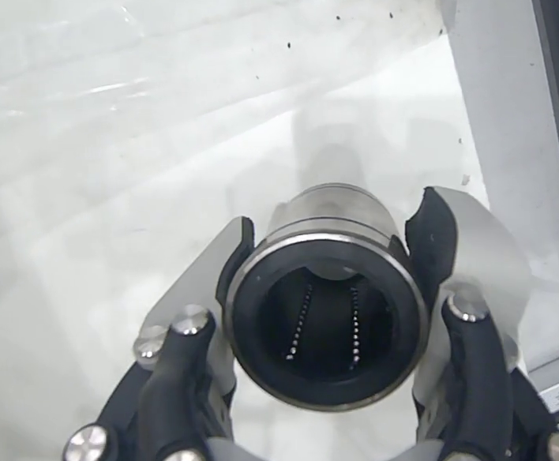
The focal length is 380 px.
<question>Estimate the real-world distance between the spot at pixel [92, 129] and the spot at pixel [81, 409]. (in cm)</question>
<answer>15.0</answer>
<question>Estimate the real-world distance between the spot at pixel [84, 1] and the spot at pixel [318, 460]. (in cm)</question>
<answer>23.6</answer>
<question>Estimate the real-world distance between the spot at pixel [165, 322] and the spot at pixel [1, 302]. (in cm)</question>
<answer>15.7</answer>
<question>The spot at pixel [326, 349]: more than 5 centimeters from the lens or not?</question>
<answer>Yep.</answer>
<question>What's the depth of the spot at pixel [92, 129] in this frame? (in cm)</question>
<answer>16.7</answer>
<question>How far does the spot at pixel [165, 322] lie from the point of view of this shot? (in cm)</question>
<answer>9.6</answer>
